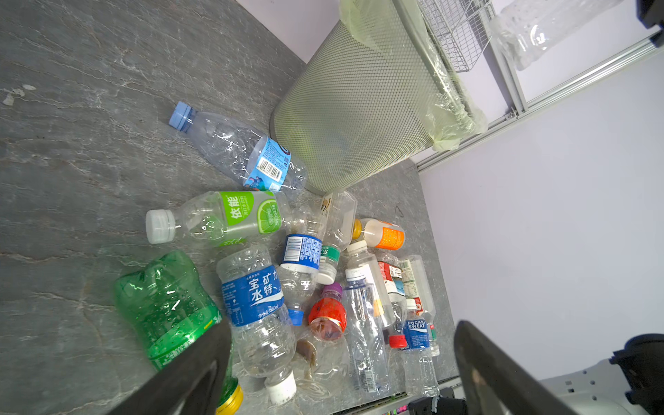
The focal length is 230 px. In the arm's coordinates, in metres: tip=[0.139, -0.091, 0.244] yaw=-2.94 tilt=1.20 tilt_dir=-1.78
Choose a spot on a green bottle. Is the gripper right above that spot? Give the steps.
Green bottle: at (164, 303)
Spot straight below the gripper: (162, 353)
Gap right in the image ≈ -0.024 m
Gap up in the image ≈ 0.032 m
Image right, in the arm's axes = (cos(yaw), sin(yaw)) = (cos(-2.94), sin(-2.94)) = (-0.980, -0.200)
Image up, in the arm's axes = (-sin(yaw), cos(yaw)) = (0.200, -0.980)
Move = gap right * image right + gap up * image up = -0.024 * (-0.980, -0.200) + 0.032 * (0.200, -0.980) = (0.030, -0.027) m
New position = tip + move = (0.139, -0.091) + (0.030, -0.027) = (0.169, -0.118) m
Distance to move = sqrt(0.030^2 + (-0.027)^2) = 0.040 m
Lined up (within 0.02 m)? 0.040 >= 0.02, so no
